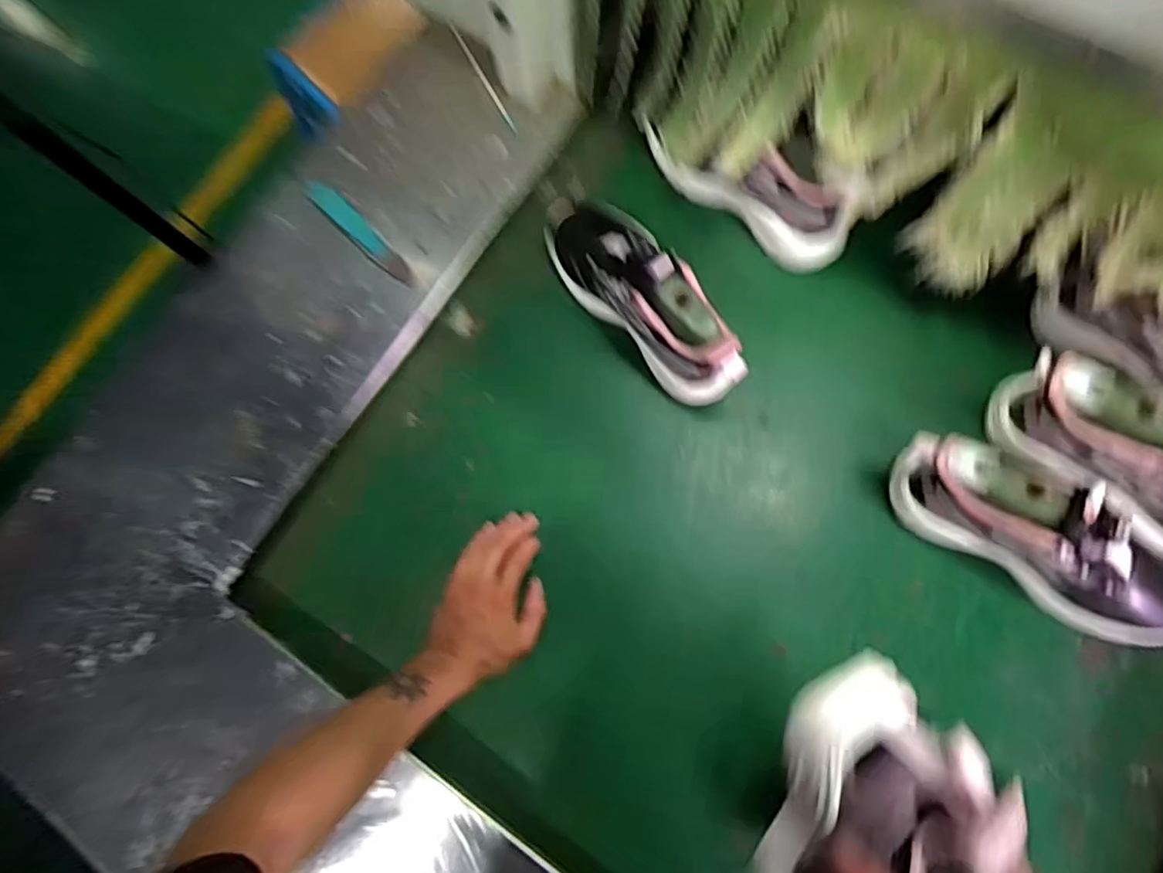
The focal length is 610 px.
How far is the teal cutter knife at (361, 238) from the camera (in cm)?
66.0
